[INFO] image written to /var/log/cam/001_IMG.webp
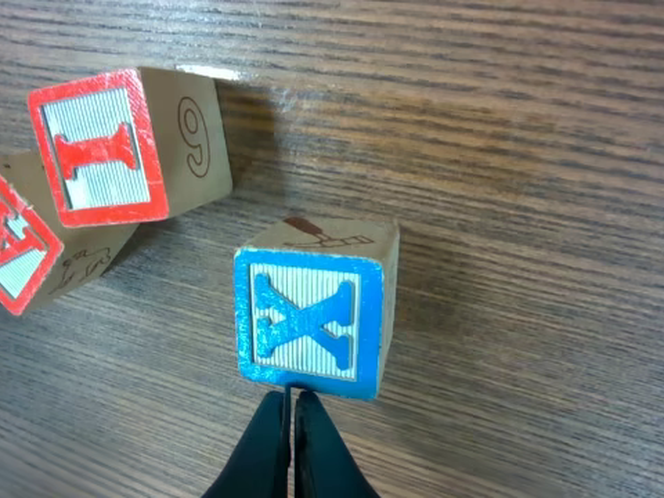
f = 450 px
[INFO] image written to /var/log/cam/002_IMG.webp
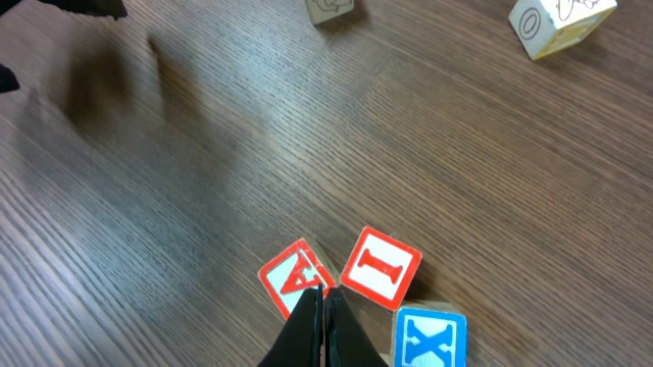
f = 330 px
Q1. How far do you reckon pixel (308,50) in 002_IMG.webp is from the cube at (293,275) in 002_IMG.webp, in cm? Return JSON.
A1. {"estimate_cm": 14.2}

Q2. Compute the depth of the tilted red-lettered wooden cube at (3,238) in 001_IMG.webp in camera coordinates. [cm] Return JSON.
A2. {"estimate_cm": 10.2}

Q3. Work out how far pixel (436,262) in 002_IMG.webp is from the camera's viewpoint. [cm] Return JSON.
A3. {"estimate_cm": 17.8}

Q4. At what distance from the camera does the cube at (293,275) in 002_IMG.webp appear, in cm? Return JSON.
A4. {"estimate_cm": 15.9}

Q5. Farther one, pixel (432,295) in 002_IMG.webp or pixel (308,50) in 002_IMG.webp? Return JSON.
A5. {"estimate": "pixel (308,50) in 002_IMG.webp"}

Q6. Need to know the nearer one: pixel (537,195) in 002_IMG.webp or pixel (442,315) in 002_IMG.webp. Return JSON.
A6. {"estimate": "pixel (442,315) in 002_IMG.webp"}

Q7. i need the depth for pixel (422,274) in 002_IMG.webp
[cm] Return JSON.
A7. {"estimate_cm": 17.8}

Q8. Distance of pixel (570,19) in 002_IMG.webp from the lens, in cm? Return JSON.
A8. {"estimate_cm": 16.1}

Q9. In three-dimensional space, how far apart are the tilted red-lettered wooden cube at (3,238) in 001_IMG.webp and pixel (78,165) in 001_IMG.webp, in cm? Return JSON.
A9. {"estimate_cm": 3.3}

